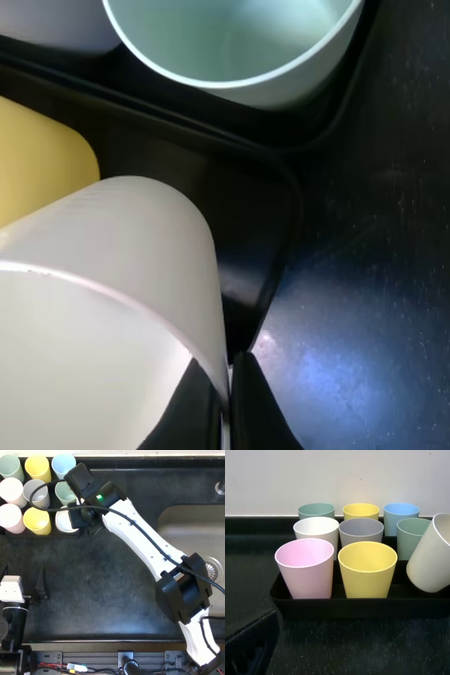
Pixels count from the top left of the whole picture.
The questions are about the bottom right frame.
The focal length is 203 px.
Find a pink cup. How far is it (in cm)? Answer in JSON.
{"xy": [305, 569], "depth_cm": 23.7}
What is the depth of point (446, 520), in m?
0.247
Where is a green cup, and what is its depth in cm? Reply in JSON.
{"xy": [409, 534], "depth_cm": 31.7}
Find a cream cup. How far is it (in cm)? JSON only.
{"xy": [443, 553], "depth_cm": 21.7}
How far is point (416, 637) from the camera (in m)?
0.263
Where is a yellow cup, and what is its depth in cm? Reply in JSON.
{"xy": [367, 572], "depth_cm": 23.5}
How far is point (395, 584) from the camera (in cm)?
35.1
